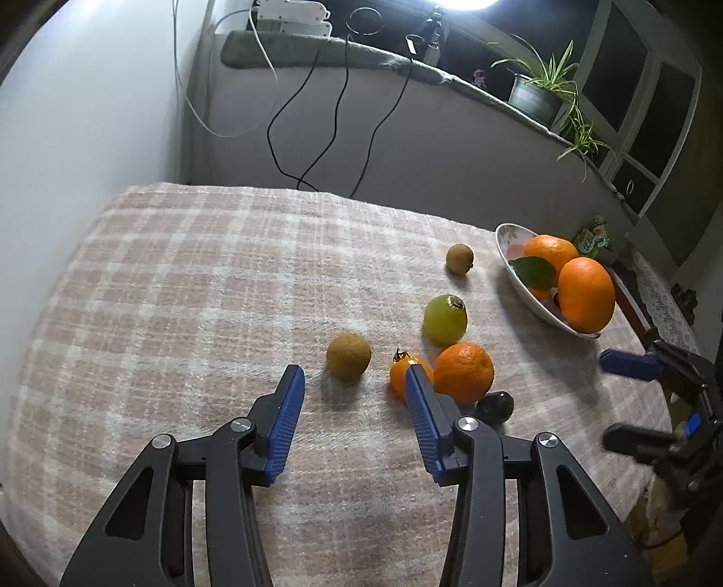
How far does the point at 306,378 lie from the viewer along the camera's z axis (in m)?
0.152

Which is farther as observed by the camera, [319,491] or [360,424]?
[360,424]

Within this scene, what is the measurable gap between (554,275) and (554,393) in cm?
11.3

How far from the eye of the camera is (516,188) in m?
0.608

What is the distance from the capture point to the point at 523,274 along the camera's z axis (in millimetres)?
231

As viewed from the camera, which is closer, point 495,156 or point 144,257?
point 144,257

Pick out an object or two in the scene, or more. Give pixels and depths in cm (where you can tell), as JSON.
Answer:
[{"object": "small orange fruit", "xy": [400, 375]}, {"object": "brown kiwi", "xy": [349, 368], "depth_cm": 14.8}, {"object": "green fruit", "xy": [445, 318], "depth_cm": 18.0}, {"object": "flowered plate", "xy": [520, 289], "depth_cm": 22.8}, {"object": "potted plant", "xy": [537, 90]}, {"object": "dark plum", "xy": [495, 406], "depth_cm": 14.9}]

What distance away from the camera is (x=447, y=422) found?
0.260 feet

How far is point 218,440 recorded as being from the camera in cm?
6.7

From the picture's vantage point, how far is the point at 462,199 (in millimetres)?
628

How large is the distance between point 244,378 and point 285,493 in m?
0.066

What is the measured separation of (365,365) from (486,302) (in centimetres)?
15.4

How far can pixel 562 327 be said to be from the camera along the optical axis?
0.660ft

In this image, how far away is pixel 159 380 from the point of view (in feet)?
0.398

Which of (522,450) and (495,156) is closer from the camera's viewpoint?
(522,450)

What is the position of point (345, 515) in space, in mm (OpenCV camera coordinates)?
(-5, 105, 104)

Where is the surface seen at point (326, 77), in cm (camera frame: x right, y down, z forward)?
(-5.2, -39.0, 37.1)

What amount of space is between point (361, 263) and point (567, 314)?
206mm
